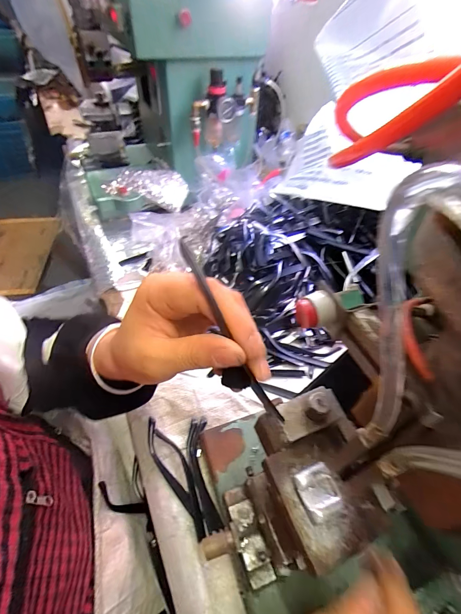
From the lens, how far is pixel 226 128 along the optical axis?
28.63 inches

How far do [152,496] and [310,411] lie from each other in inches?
10.30

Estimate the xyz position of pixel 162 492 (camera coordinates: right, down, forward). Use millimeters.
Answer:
(-87, 238, 392)

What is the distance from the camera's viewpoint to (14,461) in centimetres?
25.8

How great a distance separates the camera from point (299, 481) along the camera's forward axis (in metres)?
0.230

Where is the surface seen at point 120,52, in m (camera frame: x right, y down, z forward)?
(-0.268, -0.619, 0.742)

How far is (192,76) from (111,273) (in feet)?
1.479

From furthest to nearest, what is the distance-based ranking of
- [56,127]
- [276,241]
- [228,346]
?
[56,127] > [276,241] > [228,346]

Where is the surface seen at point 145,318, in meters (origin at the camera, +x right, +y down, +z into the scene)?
(-0.055, 0.008, 0.197)

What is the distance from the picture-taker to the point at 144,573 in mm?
393

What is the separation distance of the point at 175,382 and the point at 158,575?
25.4cm

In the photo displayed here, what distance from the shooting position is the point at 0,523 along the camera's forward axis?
22.1 centimetres

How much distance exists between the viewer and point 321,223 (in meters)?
0.622

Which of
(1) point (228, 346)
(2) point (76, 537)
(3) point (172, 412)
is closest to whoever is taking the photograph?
(1) point (228, 346)

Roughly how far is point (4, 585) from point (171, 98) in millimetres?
800

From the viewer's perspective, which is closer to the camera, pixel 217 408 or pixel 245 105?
pixel 217 408

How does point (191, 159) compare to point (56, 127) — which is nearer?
point (191, 159)

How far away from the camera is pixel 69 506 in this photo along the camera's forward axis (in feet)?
1.009

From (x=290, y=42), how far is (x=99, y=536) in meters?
1.317

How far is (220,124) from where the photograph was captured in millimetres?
693

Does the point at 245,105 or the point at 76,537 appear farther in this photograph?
the point at 245,105

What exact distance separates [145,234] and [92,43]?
396 mm

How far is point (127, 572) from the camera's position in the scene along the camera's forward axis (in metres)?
0.366
